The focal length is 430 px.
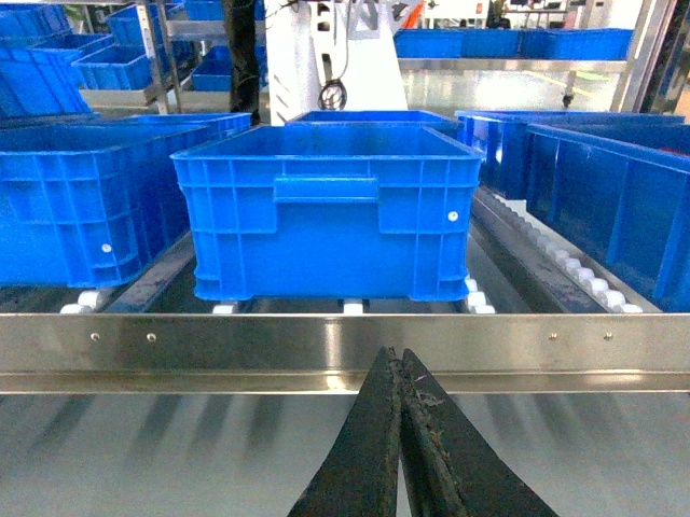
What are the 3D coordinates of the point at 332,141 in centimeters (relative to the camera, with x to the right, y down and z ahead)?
(-4.0, -24.4, 84.3)

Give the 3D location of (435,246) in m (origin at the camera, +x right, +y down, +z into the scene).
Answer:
(0.089, -0.022, 0.470)

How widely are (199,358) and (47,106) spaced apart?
0.983 m

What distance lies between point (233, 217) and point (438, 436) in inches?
16.35

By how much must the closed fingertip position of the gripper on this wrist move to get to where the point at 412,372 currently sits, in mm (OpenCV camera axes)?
(3, -1, -14)

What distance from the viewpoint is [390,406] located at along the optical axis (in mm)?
78

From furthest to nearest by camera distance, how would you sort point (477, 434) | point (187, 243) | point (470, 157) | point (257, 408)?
point (257, 408), point (187, 243), point (470, 157), point (477, 434)

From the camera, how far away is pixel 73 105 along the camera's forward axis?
1135 millimetres

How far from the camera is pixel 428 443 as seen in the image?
0.072 metres

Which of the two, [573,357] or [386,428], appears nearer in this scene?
[386,428]

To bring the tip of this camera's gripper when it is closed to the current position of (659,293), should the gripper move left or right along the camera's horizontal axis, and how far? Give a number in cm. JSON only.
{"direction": "right", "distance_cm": 34.2}

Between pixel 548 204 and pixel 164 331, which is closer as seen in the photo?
pixel 164 331

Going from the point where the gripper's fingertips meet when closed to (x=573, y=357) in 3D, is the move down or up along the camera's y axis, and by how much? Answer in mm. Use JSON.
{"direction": "down", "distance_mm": 72}

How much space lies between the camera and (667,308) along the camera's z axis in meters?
0.495

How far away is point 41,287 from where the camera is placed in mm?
526

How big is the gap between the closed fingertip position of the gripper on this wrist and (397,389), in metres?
0.017

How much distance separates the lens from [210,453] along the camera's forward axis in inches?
29.00

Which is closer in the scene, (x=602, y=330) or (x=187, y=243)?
(x=602, y=330)

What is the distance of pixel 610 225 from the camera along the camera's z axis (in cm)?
59.6

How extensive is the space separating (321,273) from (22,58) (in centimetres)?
104.5

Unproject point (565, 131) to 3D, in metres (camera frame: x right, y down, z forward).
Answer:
(0.345, -0.220, 0.702)

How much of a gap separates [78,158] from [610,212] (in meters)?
0.664

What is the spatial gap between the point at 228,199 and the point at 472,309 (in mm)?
298

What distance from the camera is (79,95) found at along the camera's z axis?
1178mm

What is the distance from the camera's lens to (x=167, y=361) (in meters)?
0.443

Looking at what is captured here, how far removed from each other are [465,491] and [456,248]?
42.9 centimetres

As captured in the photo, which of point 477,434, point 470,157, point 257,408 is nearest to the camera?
point 477,434
